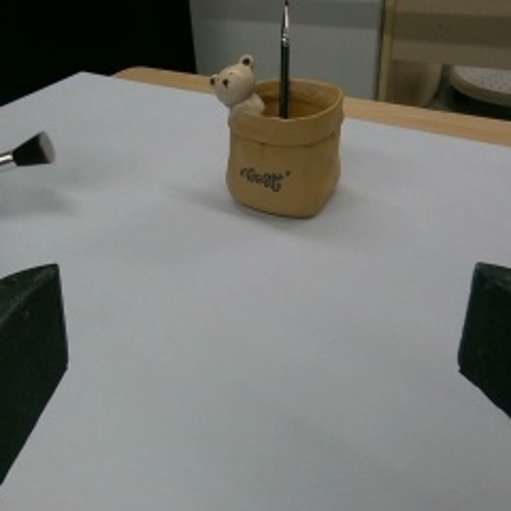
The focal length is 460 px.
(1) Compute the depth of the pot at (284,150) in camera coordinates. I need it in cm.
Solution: 30.0 cm.
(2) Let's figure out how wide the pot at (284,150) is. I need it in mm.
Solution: 74 mm.
